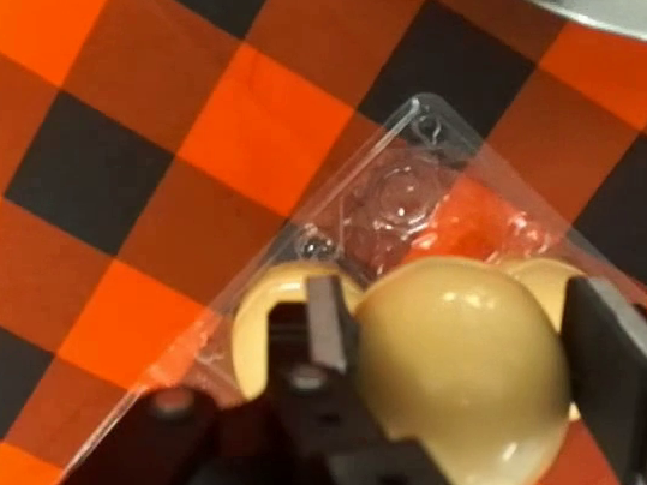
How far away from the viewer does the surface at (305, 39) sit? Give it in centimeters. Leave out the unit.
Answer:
26.3
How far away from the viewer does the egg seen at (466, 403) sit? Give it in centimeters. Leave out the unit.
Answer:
14.7
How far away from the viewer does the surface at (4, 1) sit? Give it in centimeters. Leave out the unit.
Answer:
25.5
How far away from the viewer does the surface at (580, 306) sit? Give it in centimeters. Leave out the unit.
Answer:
16.4
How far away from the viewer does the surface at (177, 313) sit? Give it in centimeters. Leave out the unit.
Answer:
29.0
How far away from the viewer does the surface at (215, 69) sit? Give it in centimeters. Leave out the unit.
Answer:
26.5
